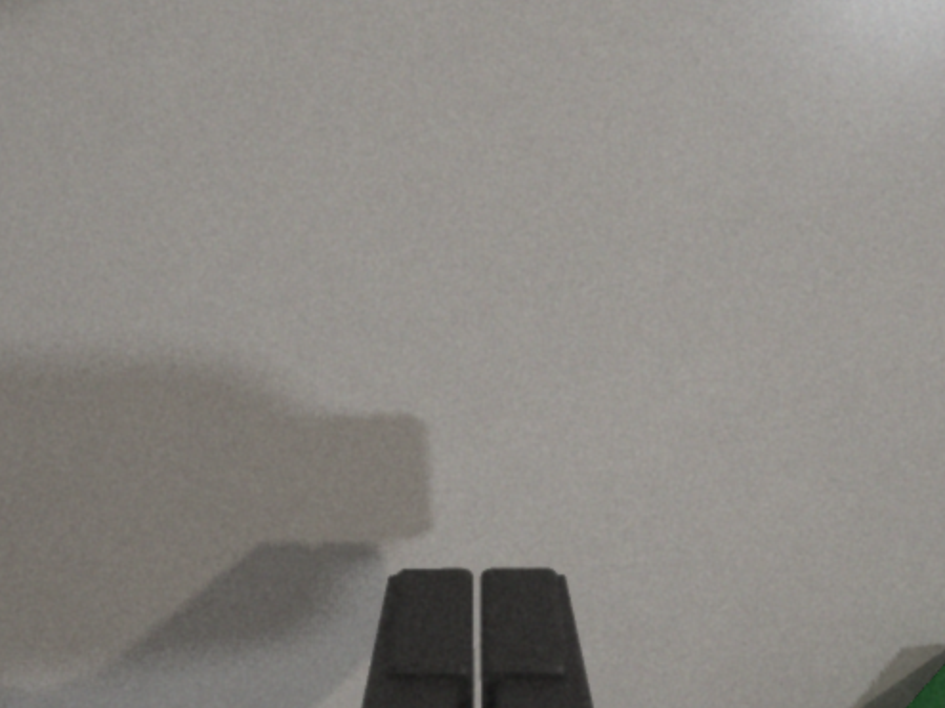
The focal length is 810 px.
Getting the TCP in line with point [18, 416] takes 3 in to the left and 0 in up.
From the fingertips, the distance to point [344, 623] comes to 2 in.
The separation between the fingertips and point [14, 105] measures 4 in.
